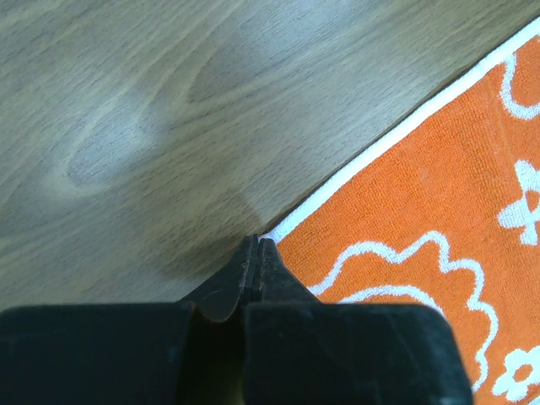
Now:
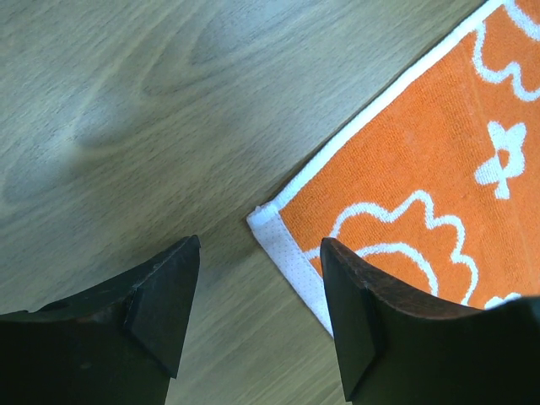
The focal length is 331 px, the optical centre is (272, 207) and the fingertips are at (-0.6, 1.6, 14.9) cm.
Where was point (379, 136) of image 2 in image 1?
[390, 172]
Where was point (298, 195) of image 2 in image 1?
[296, 230]
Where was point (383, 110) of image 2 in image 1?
[395, 145]
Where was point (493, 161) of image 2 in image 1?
[519, 204]
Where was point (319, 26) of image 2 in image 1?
[326, 63]
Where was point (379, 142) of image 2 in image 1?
[389, 178]
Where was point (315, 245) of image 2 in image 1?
[312, 283]
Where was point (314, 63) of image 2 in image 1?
[320, 101]
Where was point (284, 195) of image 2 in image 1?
[281, 229]
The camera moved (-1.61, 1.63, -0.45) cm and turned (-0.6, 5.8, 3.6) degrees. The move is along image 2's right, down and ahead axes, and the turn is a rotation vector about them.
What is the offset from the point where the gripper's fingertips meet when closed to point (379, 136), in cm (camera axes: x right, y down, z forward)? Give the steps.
In image 1: (390, 172)
Lens distortion: small
Corrected for the turn = (390, 172) rotated by (0.6, -5.8, -3.6) degrees = (351, 163)
Disparity in x = 351 - 379 = -28 px
Pixels from centre = 351 - 272 = 79 px
Depth = (focal length × move right - pixels from centre × move ahead) / disparity = (331 × (-1.61) - 79 × (-0.45)) / (-28) = (-532.91 - (-35.55)) / (-28) = -497.36 / (-28) = 17.8 cm
Right of the camera = (x - centre x) × depth / focal length = (379 - 272) × 17.8 / 331 = 5.8 cm
Down from the camera = (y - centre y) × depth / focal length = (136 - 207) × 17.8 / 331 = -3.8 cm
Offset = (right, down, depth) - fingertips = (5.8, -3.8, 17.8) - (-0.6, 1.6, 14.9) = (6.4, -5.4, 2.9) cm
Is that point where the fingertips would close? no
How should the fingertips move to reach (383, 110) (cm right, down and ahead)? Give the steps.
In image 1: (395, 145)
Lens distortion: small
Corrected for the turn = (395, 145) rotated by (0.6, -5.8, -3.6) degrees = (354, 137)
Disparity in x = 354 - 383 = -29 px
Pixels from centre = 354 - 272 = 82 px
Depth = (focal length × move right - pixels from centre × move ahead) / disparity = (331 × (-1.61) - 82 × (-0.45)) / (-29) = (-532.91 - (-36.9)) / (-29) = -496.01 / (-29) = 17.1 cm
Right of the camera = (x - centre x) × depth / focal length = (383 - 272) × 17.1 / 331 = 5.7 cm
Down from the camera = (y - centre y) × depth / focal length = (110 - 207) × 17.1 / 331 = -5.0 cm
Offset = (right, down, depth) - fingertips = (5.7, -5.0, 17.1) - (-0.6, 1.6, 14.9) = (6.3, -6.6, 2.2) cm
Is that point where the fingertips would close? no
